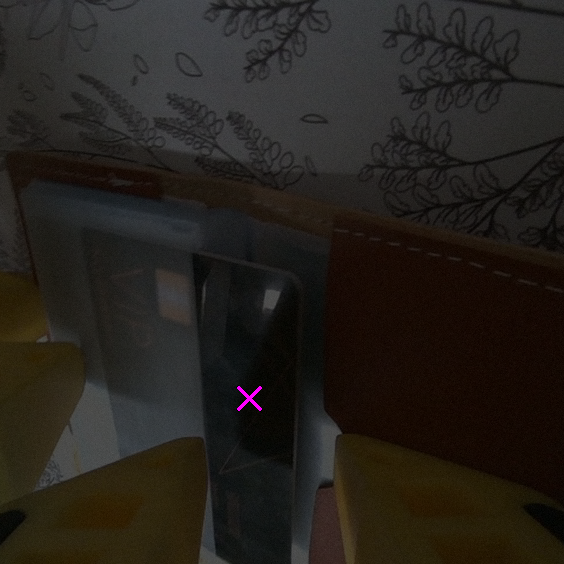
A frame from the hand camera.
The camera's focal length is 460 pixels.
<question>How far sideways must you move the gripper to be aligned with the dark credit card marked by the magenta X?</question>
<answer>Estimate: 0.004 meters left.</answer>
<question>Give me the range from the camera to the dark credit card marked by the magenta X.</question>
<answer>The depth is 0.092 meters.</answer>
